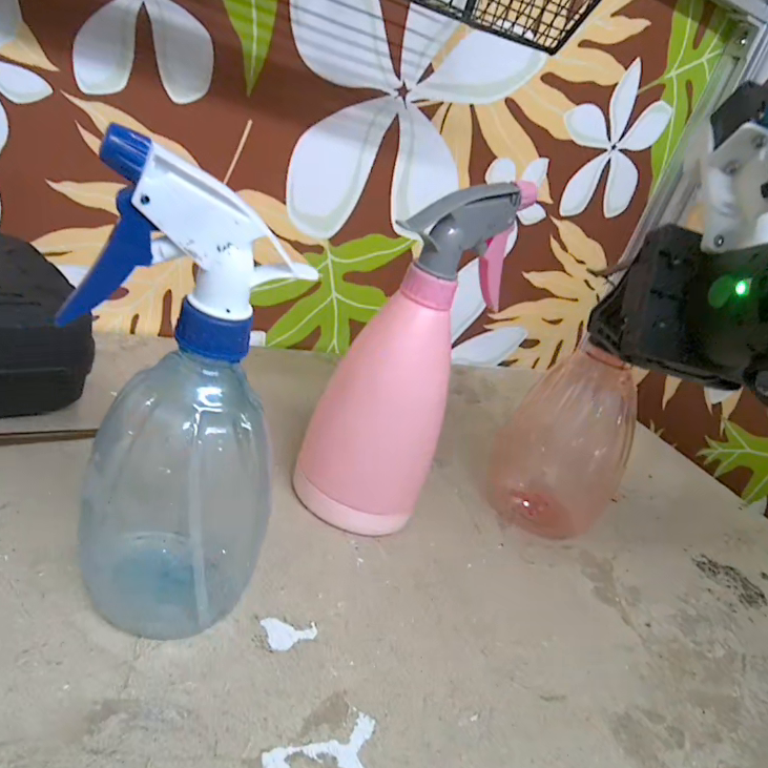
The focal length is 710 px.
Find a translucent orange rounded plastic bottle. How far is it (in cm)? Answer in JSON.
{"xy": [566, 436], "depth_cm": 47.8}
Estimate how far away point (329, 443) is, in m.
0.432
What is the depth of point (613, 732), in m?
0.370
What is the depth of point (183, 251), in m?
0.270
